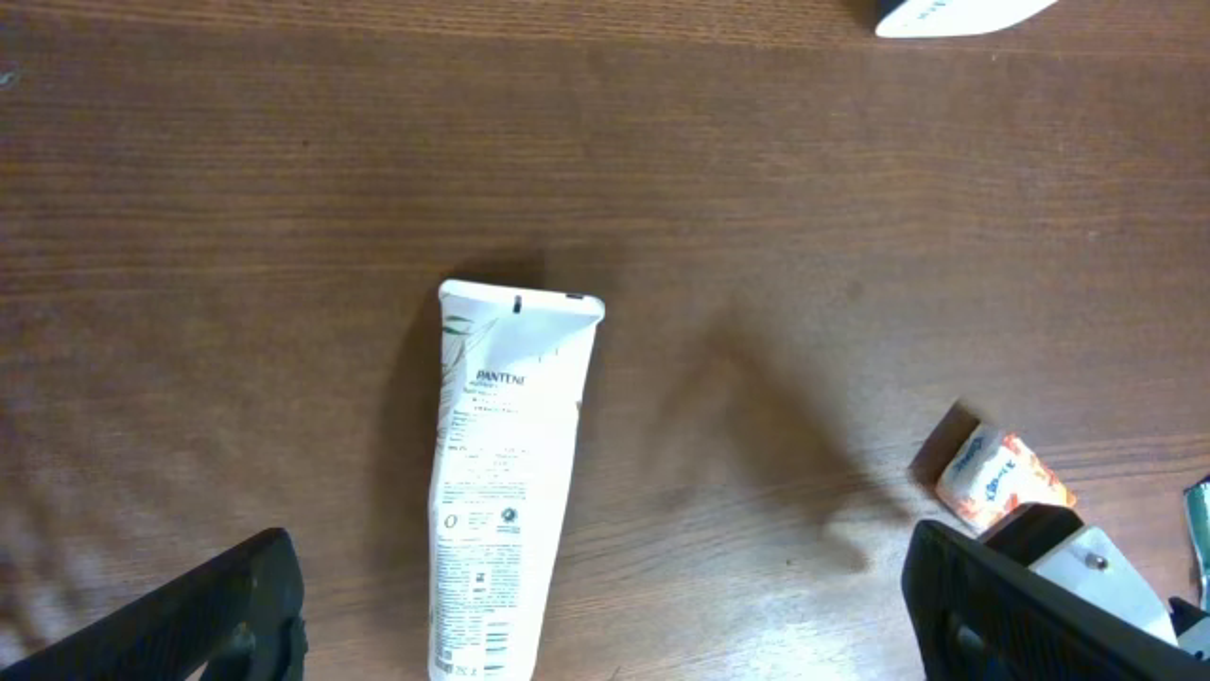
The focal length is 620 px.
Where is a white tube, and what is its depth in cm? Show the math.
Location: (518, 331)
Endpoints: (434, 479), (568, 486)
Apparent size = √((568 − 434)² + (486 − 479)²) = 134 px
Real size ≈ 6.0 cm
Depth = focal length × real size / apparent size = 620 × 6.0 / 134 = 27.8 cm
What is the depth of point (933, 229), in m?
0.346
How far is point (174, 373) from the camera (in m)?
0.262
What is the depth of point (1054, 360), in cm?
38.6
